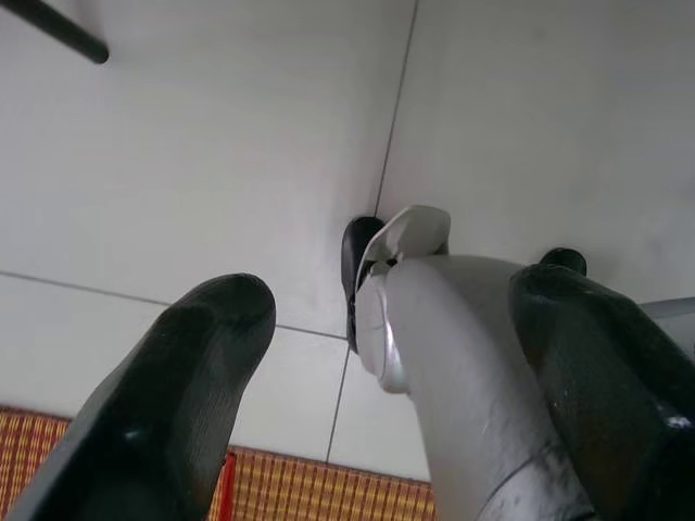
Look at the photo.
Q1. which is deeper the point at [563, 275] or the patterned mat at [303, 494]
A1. patterned mat at [303, 494]

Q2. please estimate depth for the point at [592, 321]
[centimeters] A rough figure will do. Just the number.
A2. 7

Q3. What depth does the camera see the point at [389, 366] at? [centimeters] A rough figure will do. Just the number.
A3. 26

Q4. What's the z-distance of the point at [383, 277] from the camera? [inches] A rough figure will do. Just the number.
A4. 11

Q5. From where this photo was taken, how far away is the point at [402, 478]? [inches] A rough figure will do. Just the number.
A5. 26

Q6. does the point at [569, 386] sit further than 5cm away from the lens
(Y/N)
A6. Y

